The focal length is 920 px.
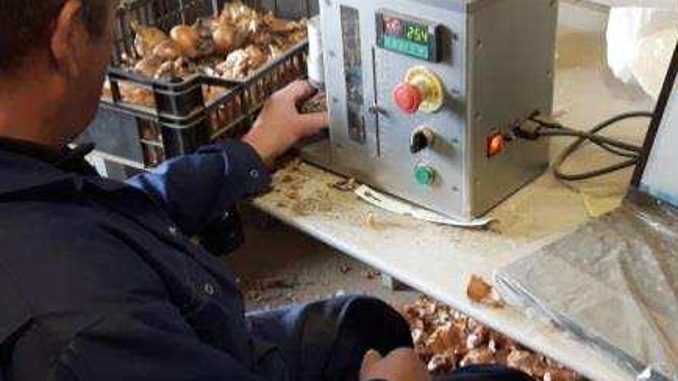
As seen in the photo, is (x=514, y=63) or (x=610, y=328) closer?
(x=610, y=328)

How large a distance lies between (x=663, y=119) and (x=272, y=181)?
0.60m

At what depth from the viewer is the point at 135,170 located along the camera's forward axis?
1681mm

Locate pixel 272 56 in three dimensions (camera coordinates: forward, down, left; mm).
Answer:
(1730, -248, 122)

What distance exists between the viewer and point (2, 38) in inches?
35.0

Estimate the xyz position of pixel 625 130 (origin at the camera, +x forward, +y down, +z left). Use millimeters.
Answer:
(1516, -101, -481)

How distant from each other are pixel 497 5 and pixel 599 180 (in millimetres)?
350

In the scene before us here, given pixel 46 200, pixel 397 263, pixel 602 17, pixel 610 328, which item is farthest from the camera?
pixel 602 17

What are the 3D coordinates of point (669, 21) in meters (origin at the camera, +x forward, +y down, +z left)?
(1.71, -0.32, -0.63)

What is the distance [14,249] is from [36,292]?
0.17 ft

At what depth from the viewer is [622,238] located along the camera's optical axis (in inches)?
47.9

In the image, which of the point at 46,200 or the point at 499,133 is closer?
the point at 46,200

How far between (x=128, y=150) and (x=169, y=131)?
0.54ft

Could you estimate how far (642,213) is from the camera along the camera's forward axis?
49.8 inches

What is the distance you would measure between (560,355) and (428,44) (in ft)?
1.44

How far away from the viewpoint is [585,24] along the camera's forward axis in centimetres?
214

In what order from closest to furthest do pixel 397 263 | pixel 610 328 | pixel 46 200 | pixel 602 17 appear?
pixel 46 200 → pixel 610 328 → pixel 397 263 → pixel 602 17

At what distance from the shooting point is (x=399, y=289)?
7.58 ft

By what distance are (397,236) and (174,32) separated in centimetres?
81

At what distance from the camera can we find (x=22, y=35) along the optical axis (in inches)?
35.2

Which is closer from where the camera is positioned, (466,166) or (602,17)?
(466,166)

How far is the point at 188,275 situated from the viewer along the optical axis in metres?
1.00

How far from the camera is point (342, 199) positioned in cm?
141
